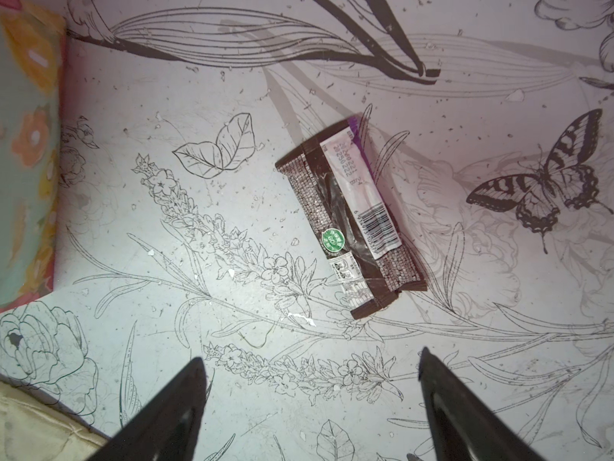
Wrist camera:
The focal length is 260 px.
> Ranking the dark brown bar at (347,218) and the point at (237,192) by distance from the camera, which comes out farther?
The point at (237,192).
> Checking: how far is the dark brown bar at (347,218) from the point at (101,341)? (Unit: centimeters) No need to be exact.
~25 cm.
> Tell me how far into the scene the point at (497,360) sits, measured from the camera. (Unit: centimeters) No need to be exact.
~20 cm.
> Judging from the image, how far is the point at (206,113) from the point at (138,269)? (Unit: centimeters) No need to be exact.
~13 cm.
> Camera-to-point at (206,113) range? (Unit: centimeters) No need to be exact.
~19 cm.
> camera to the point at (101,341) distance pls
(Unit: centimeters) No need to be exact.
~24 cm.
